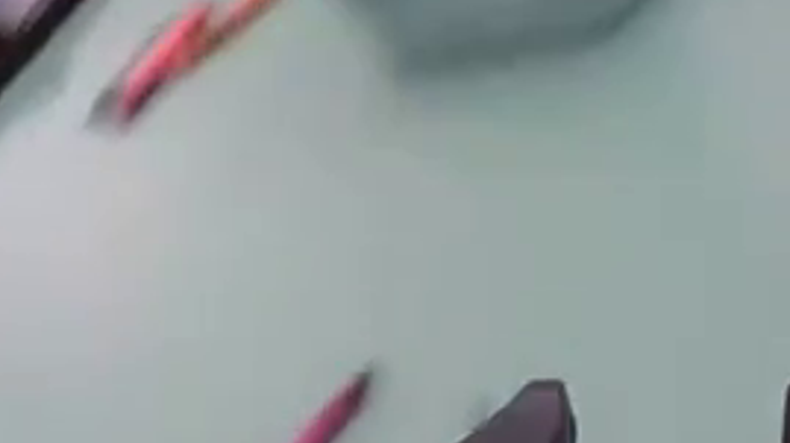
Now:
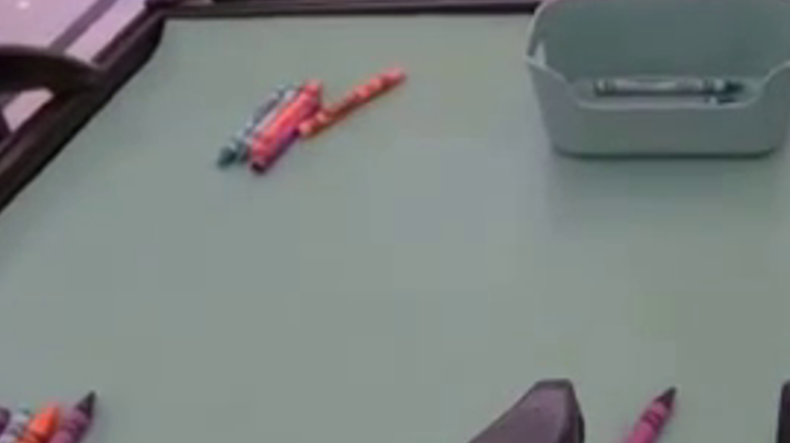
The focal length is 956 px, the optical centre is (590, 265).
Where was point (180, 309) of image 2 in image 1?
[12, 286]
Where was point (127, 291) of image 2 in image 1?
out of view
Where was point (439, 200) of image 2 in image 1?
[266, 135]
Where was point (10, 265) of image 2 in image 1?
out of view
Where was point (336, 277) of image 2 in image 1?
[145, 239]
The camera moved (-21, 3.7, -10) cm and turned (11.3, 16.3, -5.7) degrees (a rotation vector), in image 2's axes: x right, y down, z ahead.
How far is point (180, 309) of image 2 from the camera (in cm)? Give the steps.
Match in image 1: (12, 286)
Lens distortion: small
Without the rotation = (12, 286) rotated by (-11.3, -16.3, 5.7) degrees = (-481, 419)
Parallax in x = -481 - 180 = -661 px
Pixels from centre = -481 - 590 = -1071 px
Depth = (focal length × move right - pixels from centre × move ahead) / parallax = (956 × (-21) - (-1071) × (-10)) / (-661) = (-20076 - 10710) / (-661) = -30786 / (-661) = 46.6 cm
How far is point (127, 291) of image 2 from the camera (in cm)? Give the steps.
Match in image 1: out of view, so can't triangulate
Estimated depth ≈ 47.4 cm
